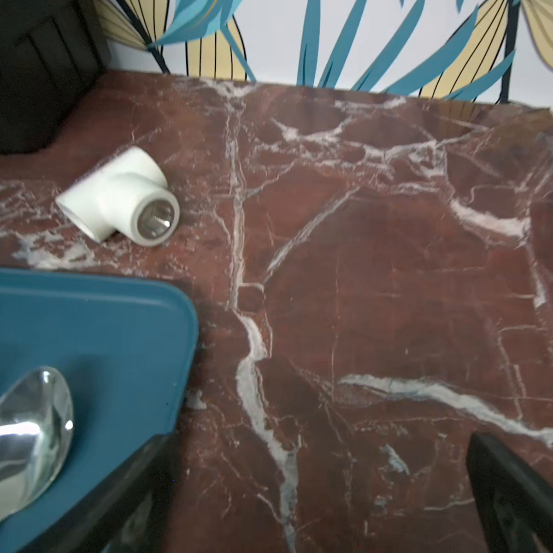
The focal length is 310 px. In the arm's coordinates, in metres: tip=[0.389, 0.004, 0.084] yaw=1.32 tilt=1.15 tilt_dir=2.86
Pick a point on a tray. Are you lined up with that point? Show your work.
Tray: at (110, 329)
Going straight down, the gripper lands at: (312, 484)
Error right in the image ≈ -0.119 m
Error up in the image ≈ 0.067 m
Image right, in the arm's axes = (cos(yaw), sin(yaw)) = (cos(1.32), sin(1.32)) = (0.248, 0.969)
Image up, in the arm's axes = (-sin(yaw), cos(yaw)) = (-0.969, 0.248)
Move = error right · image right + error up · image up = -0.119 · (0.248, 0.969) + 0.067 · (-0.969, 0.248) = (-0.094, -0.099) m
Goal = tip + move = (0.389, 0.004) + (-0.094, -0.099) = (0.295, -0.095) m
Distance to move = √((-0.094)² + (-0.099)²) = 0.137 m
Lined up (within 0.02 m)? 0.137 ≥ 0.02, so no
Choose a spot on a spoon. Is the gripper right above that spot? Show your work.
Spoon: at (25, 434)
Going straight down, the gripper lands at: (312, 484)
Error right in the image ≈ -0.125 m
Error up in the image ≈ 0.011 m
Image right, in the arm's axes = (cos(yaw), sin(yaw)) = (cos(1.32), sin(1.32)) = (0.248, 0.969)
Image up, in the arm's axes = (-sin(yaw), cos(yaw)) = (-0.969, 0.248)
Move = error right · image right + error up · image up = -0.125 · (0.248, 0.969) + 0.011 · (-0.969, 0.248) = (-0.042, -0.118) m
Goal = tip + move = (0.389, 0.004) + (-0.042, -0.118) = (0.347, -0.114) m
Distance to move = √((-0.042)² + (-0.118)²) = 0.125 m
Lined up (within 0.02 m)? 0.125 ≥ 0.02, so no
